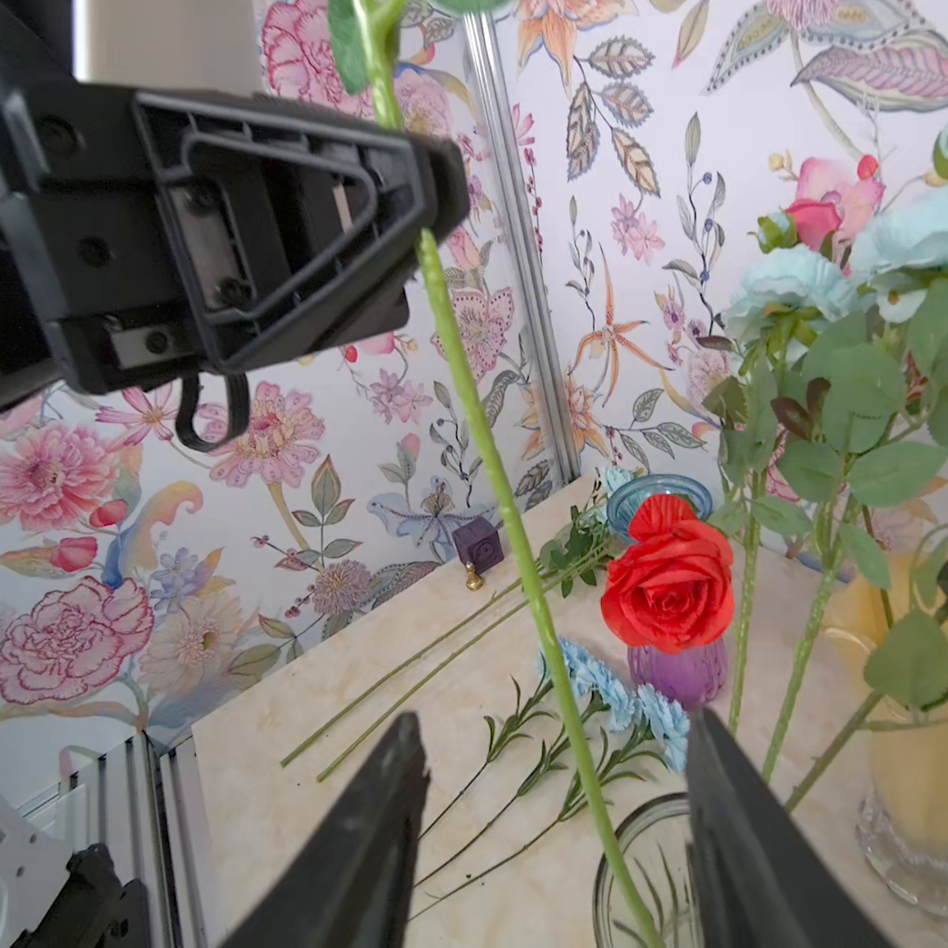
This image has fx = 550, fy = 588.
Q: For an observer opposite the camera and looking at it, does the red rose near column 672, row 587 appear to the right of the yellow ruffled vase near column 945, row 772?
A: Yes
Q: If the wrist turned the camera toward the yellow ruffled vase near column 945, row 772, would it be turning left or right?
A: Right
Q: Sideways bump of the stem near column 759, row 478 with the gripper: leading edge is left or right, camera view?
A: Right
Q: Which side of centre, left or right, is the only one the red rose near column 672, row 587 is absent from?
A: Left
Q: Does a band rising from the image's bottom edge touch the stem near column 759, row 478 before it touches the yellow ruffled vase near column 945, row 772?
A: No
